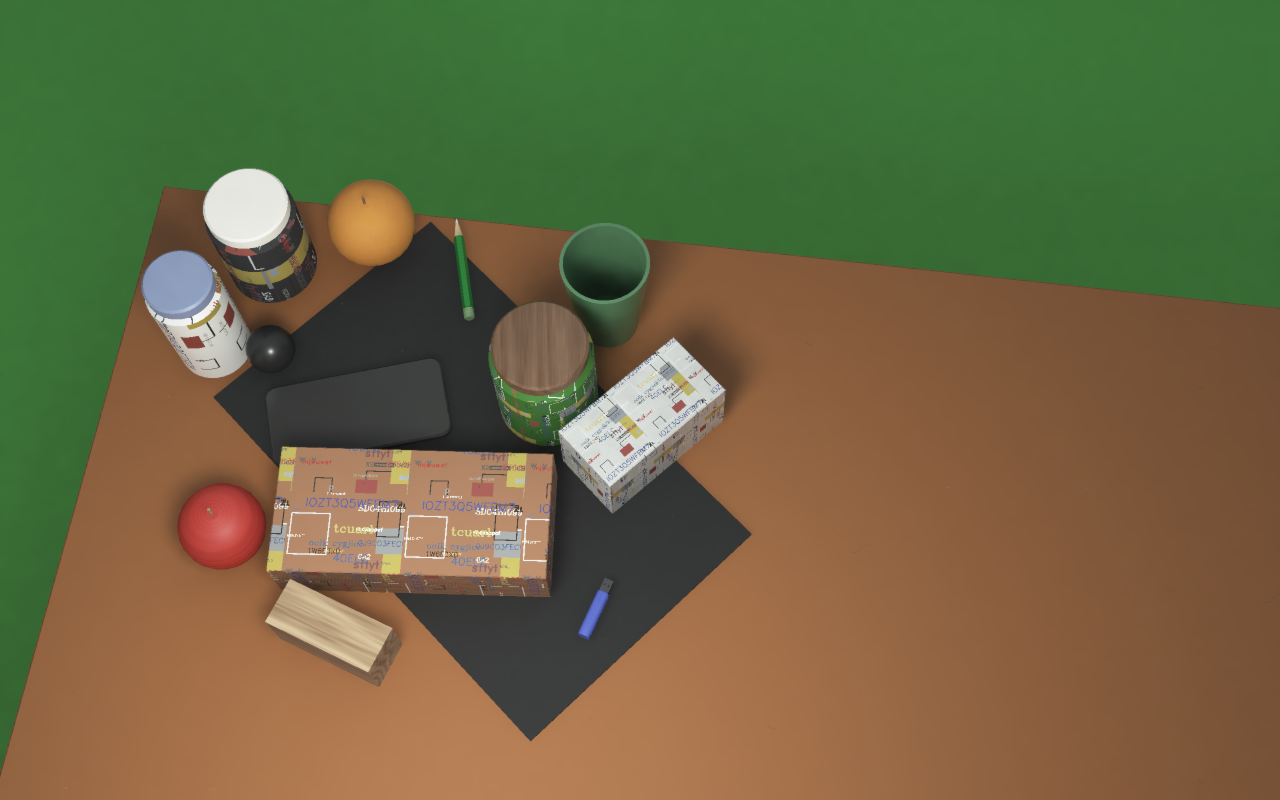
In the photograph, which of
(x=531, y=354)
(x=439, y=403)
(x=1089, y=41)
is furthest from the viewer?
(x=1089, y=41)

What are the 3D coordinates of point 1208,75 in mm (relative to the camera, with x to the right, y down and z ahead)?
(801, -457, 2257)

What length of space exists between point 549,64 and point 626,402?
1070 mm

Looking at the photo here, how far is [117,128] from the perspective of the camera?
224.7cm

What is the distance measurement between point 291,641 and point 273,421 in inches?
7.85

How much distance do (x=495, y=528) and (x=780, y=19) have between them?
1.235 metres

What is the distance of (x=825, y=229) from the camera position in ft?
7.122

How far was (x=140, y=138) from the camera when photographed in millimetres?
2240

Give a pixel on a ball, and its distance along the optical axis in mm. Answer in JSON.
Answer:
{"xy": [270, 348], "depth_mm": 1386}

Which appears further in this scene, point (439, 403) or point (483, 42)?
point (483, 42)

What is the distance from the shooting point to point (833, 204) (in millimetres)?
2186

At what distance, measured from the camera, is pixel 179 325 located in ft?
4.320

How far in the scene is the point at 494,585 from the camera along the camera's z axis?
4.301 feet

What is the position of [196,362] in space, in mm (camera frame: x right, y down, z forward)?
(-384, -32, 1386)

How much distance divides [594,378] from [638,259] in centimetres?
11.2

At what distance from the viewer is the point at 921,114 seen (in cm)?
223.9

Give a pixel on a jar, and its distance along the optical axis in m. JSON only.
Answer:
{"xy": [542, 370], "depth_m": 1.285}

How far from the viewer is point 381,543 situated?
4.266 ft

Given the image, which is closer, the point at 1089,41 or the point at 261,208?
the point at 261,208
